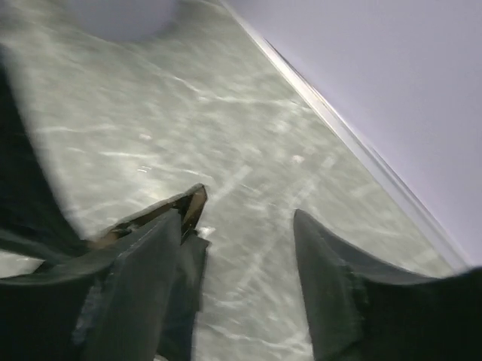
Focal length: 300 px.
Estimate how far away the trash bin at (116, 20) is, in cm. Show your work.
True span: about 15.6 cm
Edges: (77, 20), (172, 20)
Span in the image = 172 - 77 = 95 px
Distance = focal length * true span / span in the image = 300 * 15.6 / 95 = 49.3 cm
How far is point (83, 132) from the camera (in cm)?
45.4
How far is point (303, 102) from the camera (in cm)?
54.6
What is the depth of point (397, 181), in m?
0.544
